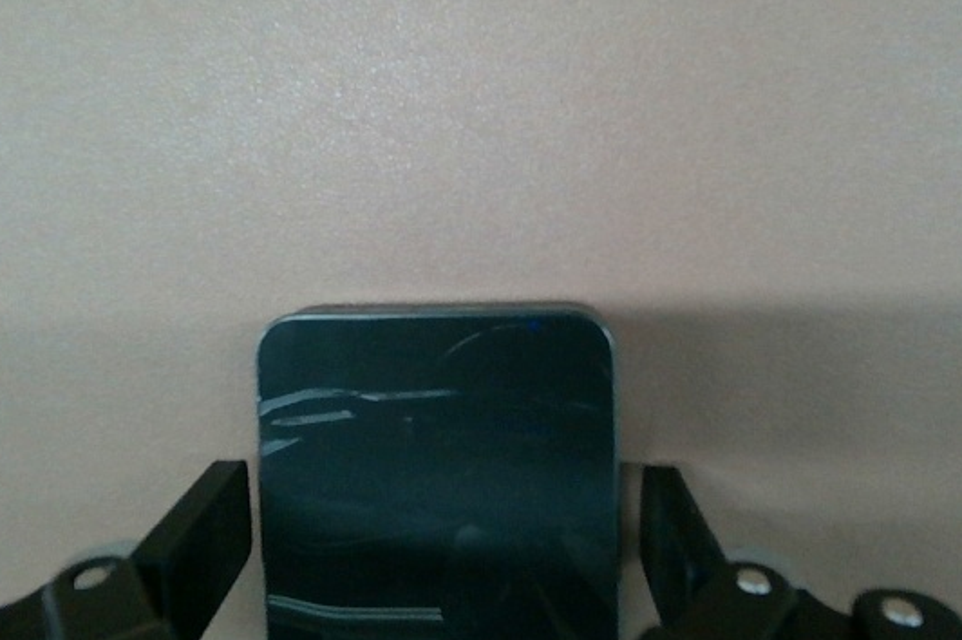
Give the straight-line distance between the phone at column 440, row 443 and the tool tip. It's 3.2 cm.
